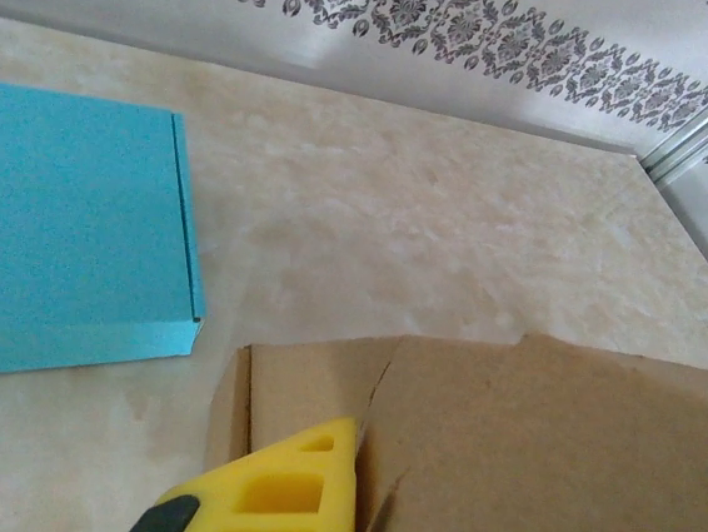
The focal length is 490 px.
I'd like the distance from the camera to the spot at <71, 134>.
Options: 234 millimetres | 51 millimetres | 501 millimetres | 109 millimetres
234 millimetres
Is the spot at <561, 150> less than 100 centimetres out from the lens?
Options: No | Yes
Yes
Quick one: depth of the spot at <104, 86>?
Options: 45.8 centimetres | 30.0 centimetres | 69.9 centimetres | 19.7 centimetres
30.0 centimetres
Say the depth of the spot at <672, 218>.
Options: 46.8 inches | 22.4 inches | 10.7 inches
22.4 inches
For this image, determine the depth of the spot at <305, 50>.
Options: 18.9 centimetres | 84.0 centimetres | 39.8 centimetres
39.8 centimetres
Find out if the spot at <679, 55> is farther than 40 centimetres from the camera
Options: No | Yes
Yes
